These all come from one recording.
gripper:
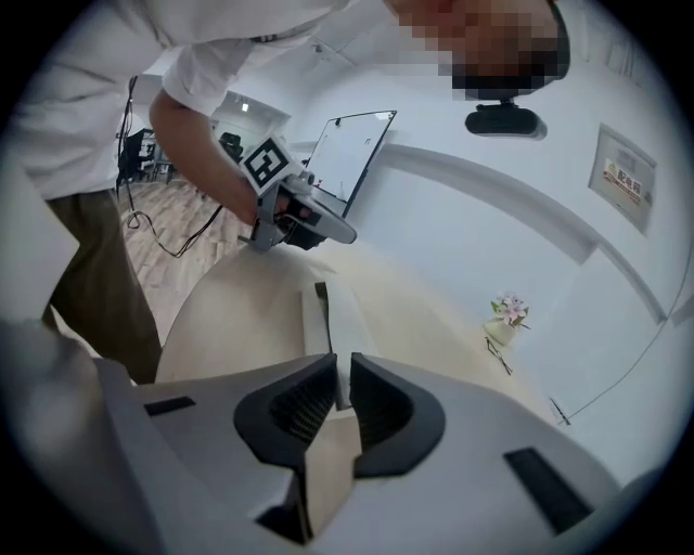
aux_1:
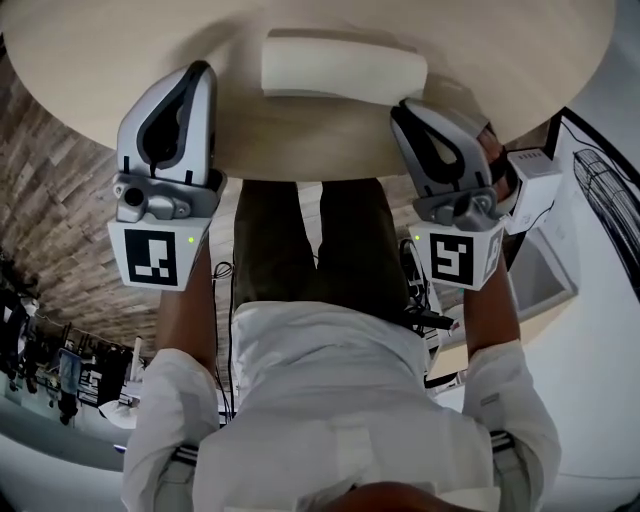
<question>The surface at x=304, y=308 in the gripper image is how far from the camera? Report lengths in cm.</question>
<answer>18.9</answer>
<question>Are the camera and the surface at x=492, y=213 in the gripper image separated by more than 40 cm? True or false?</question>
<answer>true</answer>
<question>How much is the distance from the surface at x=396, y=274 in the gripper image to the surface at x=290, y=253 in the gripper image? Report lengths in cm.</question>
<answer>36.2</answer>
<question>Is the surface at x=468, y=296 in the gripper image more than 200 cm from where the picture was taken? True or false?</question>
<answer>false</answer>
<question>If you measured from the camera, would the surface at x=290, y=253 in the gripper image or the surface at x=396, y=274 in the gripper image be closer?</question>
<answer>surface at x=290, y=253 in the gripper image</answer>
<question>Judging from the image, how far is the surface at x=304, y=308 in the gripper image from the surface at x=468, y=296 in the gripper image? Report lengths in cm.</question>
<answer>116.2</answer>
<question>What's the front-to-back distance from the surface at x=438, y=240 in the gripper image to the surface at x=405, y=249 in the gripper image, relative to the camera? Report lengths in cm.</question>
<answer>20.5</answer>
